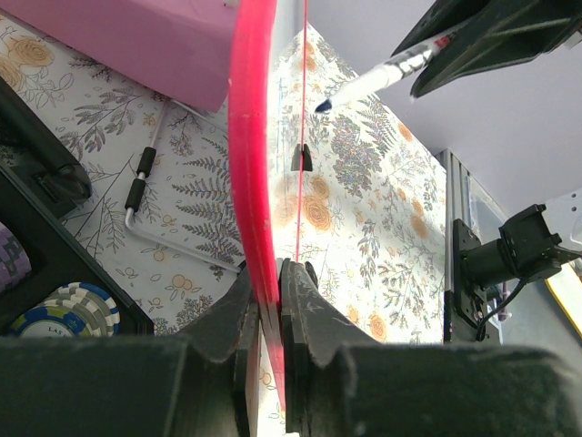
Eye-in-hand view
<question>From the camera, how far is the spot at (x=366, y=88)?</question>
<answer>About 15.6 centimetres from the camera.</answer>
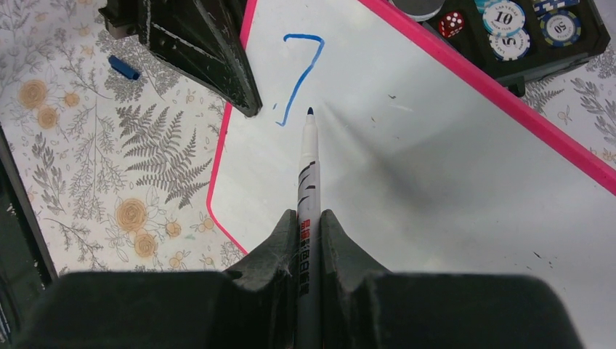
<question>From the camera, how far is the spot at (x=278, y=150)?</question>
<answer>About 22.8 centimetres from the camera.</answer>
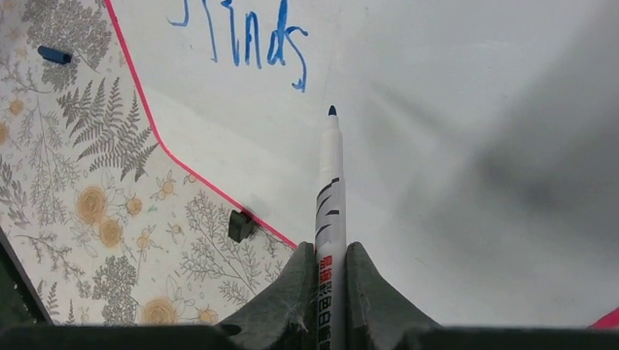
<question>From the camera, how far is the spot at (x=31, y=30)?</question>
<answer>About 53.4 centimetres from the camera.</answer>
